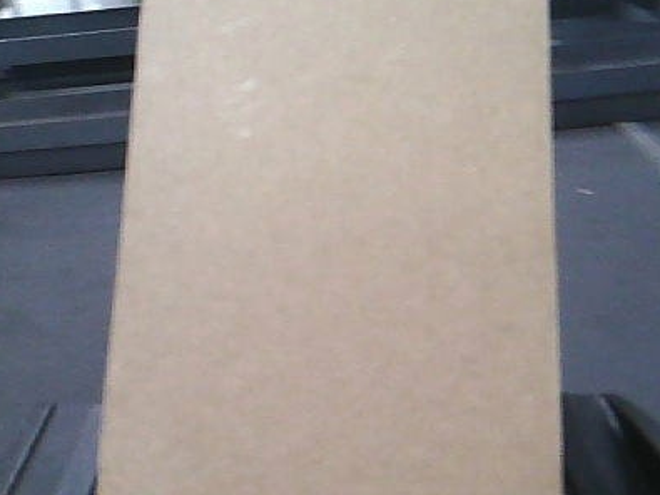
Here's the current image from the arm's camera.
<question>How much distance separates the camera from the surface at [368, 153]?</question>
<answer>91 millimetres, roughly.</answer>
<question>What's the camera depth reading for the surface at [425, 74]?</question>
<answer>The surface at [425, 74] sits about 93 millimetres away.</answer>
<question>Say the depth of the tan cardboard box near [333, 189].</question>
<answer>About 91 millimetres.</answer>
